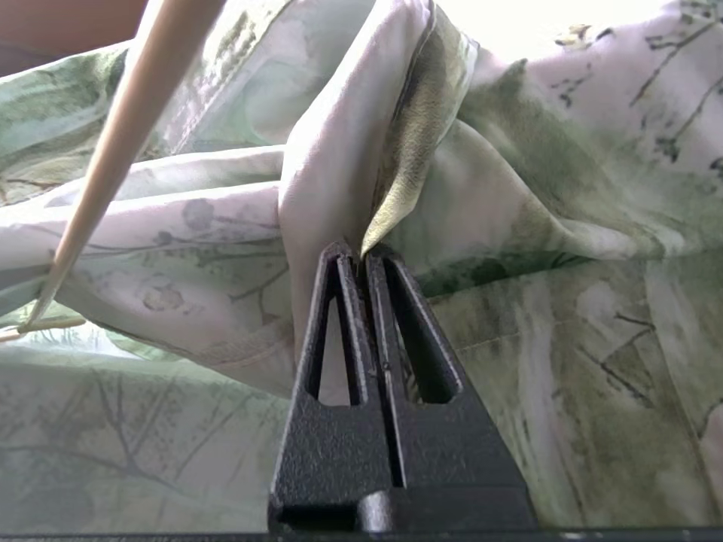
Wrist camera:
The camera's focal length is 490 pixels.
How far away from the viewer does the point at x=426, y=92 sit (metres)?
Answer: ~0.13 metres.
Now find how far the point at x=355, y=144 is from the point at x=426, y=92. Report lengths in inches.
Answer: ~1 inch.
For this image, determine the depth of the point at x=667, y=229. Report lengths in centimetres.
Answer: ~15 centimetres.
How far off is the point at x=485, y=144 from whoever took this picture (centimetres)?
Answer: ~14 centimetres.
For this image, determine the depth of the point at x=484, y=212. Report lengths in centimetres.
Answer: ~15 centimetres.
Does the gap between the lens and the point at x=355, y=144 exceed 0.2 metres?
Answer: No.
